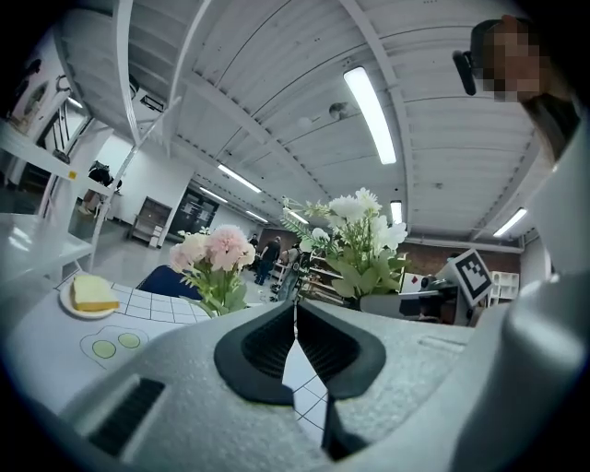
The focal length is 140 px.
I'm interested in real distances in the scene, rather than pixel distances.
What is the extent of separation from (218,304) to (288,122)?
233.0 centimetres

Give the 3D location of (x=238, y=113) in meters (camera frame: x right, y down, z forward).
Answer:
(-0.839, -1.774, 1.610)

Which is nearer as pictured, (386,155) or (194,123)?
(386,155)

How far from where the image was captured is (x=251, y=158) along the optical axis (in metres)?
2.777

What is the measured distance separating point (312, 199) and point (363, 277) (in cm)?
375.3

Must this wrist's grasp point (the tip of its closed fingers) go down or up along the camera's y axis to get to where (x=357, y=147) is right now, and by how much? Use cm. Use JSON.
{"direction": "up", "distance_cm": 134.7}

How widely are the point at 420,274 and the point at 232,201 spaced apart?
6.172 m

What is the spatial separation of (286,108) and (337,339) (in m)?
2.272

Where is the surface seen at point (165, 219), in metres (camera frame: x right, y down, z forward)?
(-3.721, -0.370, 3.146)

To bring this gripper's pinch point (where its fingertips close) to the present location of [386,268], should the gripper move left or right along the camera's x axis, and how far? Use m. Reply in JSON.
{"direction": "right", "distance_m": 0.112}

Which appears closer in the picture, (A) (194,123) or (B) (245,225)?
(A) (194,123)

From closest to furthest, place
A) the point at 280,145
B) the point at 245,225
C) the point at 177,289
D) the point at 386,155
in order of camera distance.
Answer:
the point at 177,289 → the point at 386,155 → the point at 280,145 → the point at 245,225

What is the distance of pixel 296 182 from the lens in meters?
3.246

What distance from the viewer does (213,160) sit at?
3.109 m

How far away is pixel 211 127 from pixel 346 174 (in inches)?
109.56

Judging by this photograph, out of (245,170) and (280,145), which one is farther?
(245,170)

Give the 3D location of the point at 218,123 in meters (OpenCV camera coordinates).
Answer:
(-1.401, -1.993, 1.964)

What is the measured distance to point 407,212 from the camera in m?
2.617

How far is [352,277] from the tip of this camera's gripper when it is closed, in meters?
0.110

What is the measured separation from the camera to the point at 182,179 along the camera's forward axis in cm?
333.8

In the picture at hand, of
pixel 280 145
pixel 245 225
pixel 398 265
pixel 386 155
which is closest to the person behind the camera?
pixel 398 265

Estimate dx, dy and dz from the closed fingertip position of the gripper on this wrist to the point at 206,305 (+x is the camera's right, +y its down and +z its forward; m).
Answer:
(-0.152, 0.065, 0.078)

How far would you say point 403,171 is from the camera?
182.8 centimetres

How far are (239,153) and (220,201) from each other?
2213 millimetres

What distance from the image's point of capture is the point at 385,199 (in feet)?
8.903

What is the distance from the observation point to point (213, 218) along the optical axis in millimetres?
4329

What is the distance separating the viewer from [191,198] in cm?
379.4
